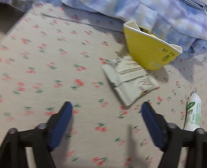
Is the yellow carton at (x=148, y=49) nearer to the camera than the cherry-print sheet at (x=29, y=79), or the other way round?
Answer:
The cherry-print sheet
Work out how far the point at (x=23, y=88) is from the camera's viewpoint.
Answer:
125 millimetres
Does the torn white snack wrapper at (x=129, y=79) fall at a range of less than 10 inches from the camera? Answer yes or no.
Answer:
Yes
